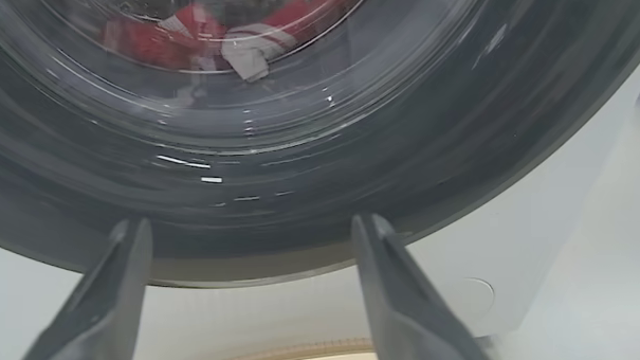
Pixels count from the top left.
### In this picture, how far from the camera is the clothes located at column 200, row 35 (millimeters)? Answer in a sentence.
Seen from the camera, the clothes located at column 200, row 35 lies at a depth of 337 millimeters.

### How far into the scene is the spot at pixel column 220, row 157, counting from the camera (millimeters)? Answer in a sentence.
In this image, the depth of the spot at pixel column 220, row 157 is roughly 292 millimeters.

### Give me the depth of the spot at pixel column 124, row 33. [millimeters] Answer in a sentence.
Relative to the camera, the spot at pixel column 124, row 33 sits at a depth of 315 millimeters.

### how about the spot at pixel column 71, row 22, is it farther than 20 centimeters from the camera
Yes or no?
yes

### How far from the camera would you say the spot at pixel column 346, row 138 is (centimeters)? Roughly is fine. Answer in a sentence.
Looking through the camera, the spot at pixel column 346, row 138 is about 30 centimeters away.

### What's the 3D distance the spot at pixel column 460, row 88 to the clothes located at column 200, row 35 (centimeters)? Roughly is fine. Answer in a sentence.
The distance of the spot at pixel column 460, row 88 from the clothes located at column 200, row 35 is about 17 centimeters.

